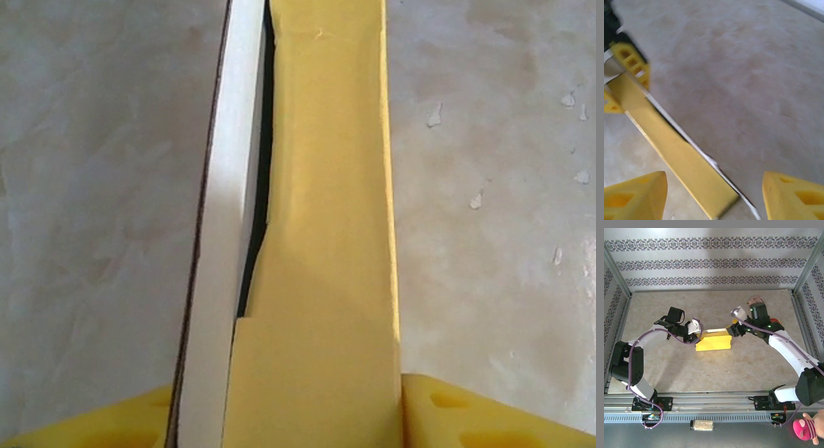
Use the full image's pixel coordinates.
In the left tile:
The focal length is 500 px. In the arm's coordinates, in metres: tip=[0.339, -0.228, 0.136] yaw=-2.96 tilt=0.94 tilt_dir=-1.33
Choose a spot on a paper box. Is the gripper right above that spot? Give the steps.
Paper box: at (320, 227)
Where the gripper would land: (308, 401)
Gap right in the image ≈ 0.003 m
Gap up in the image ≈ 0.029 m
Image right, in the arm's axes = (cos(yaw), sin(yaw)) = (cos(-2.96), sin(-2.96)) = (-0.984, -0.181)
Image up, in the arm's axes = (-sin(yaw), cos(yaw)) = (0.181, -0.984)
Move = gap right * image right + gap up * image up = 0.003 * (-0.984, -0.181) + 0.029 * (0.181, -0.984) = (0.002, -0.029) m
Goal = tip + move = (0.339, -0.228) + (0.002, -0.029) = (0.341, -0.257) m
Distance to move = sqrt(0.002^2 + (-0.029)^2) = 0.029 m
Lined up (within 0.02 m)? 0.029 >= 0.02, so no
